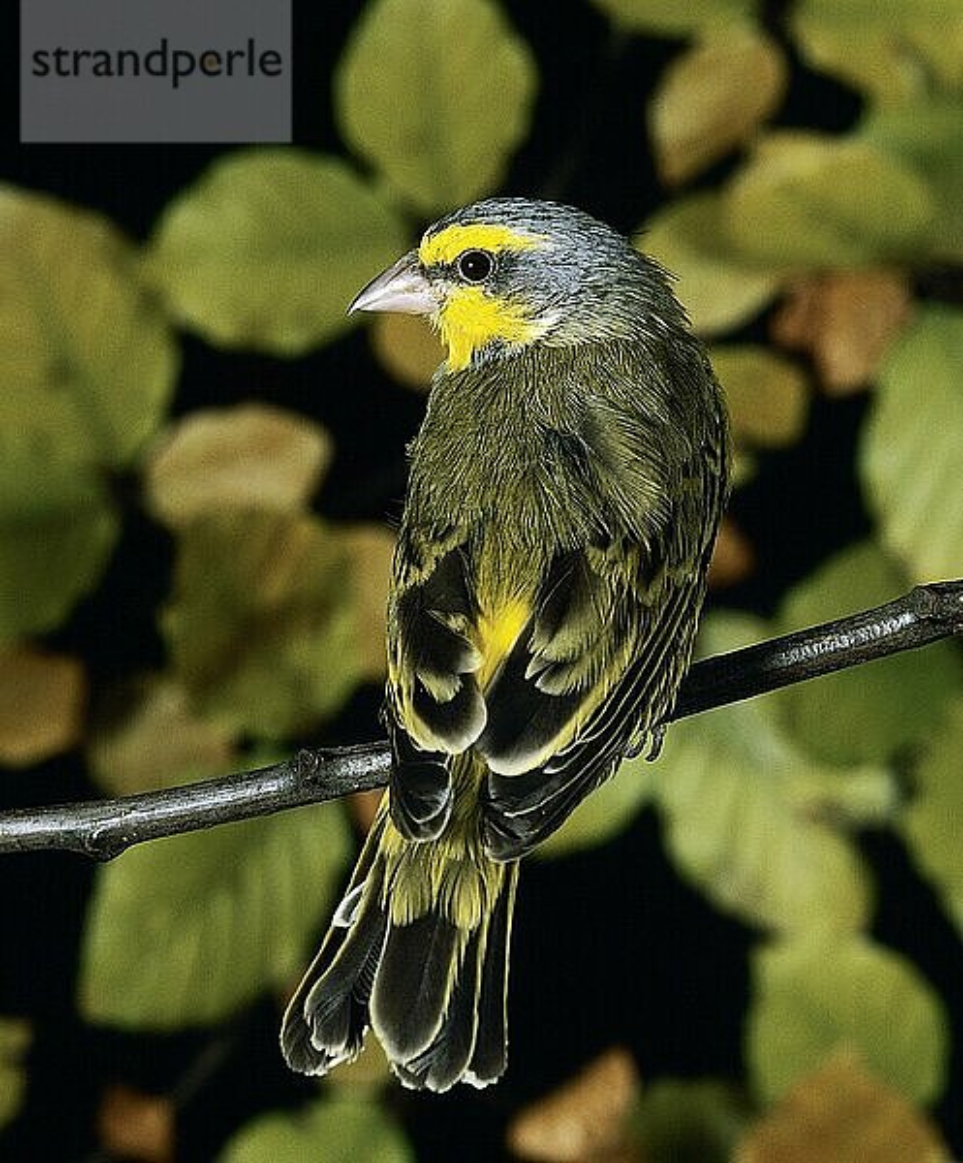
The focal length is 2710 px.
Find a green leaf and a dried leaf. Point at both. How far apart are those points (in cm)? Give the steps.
Green leaf: at (754, 813), depth ≈ 45.9 cm
Dried leaf: at (262, 621), depth ≈ 42.3 cm
Offset in the image plane ≈ 8.7 cm
Depth offset = 45.9 − 42.3 = 3.6 cm
Total distance = √(offset in the image plane² + depth offset²) = √(8.7² + 3.6²) = 9.4 cm
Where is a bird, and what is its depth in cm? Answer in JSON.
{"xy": [514, 609], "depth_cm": 31.4}
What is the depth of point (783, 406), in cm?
45.3
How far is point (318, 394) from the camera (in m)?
0.45
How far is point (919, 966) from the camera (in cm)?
47.0
